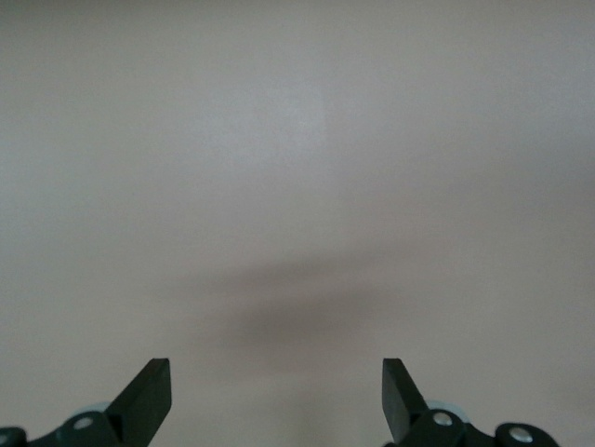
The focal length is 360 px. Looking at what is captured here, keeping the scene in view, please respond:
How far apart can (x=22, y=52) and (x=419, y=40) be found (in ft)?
1.97

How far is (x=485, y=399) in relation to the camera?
63.0 centimetres

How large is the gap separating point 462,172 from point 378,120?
16.0cm

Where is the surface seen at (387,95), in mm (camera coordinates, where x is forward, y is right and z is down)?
(559, 135, -205)

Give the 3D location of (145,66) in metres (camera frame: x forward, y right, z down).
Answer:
(0.545, -0.236, -0.245)

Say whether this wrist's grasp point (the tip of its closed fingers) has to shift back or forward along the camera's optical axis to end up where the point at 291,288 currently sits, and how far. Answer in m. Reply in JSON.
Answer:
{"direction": "forward", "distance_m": 0.432}

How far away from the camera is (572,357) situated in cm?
62.4

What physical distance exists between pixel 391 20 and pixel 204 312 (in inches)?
21.56

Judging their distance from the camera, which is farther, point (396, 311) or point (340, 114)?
point (396, 311)

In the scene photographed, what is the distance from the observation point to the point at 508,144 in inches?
22.58

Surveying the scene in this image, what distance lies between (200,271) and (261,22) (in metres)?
0.40

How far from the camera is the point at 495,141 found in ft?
1.88

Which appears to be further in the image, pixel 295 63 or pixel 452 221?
pixel 452 221

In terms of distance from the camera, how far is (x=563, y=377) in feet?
2.06

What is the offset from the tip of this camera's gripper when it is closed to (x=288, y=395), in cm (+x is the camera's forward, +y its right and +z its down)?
(45.7, -1.0, 22.8)

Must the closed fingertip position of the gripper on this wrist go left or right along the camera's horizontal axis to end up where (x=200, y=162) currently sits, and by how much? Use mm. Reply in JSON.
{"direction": "left", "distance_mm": 147}

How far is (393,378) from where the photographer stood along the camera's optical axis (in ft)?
0.42

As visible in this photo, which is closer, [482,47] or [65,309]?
[482,47]

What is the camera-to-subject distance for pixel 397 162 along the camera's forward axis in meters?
0.57

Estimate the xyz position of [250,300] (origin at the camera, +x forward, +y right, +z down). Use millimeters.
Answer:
(597, -83, 120)

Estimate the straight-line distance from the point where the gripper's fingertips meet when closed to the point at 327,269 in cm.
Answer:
43.3

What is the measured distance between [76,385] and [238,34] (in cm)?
63.3

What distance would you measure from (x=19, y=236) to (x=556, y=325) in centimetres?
90.7

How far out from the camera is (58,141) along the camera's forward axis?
55.6 centimetres

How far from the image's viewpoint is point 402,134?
0.57 meters
